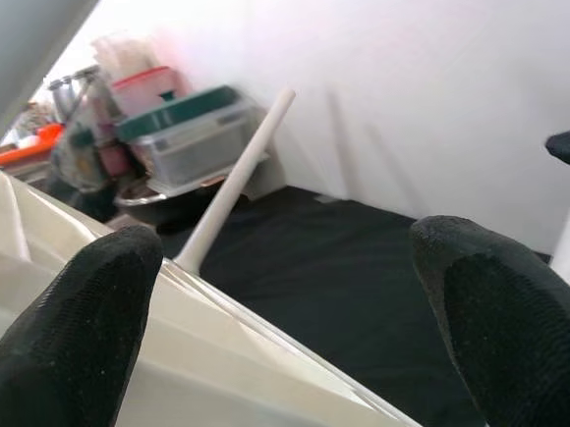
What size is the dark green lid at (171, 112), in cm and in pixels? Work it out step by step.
Physical size ~ 32.3 cm
Edges: (117, 133), (234, 90)
Size in the image = sqrt((234 - 117)**2 + (133 - 90)**2) = 125 px
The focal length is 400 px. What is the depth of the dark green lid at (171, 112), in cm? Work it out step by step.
Distance = focal length * physical size / size in the image = 400 * 32.3 / 125 = 103.4 cm
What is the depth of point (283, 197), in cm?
95.7
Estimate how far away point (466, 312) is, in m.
0.08
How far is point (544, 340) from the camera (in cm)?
6.1
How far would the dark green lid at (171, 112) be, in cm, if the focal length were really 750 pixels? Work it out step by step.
Distance = focal length * physical size / size in the image = 750 * 32.3 / 125 = 193.8 cm
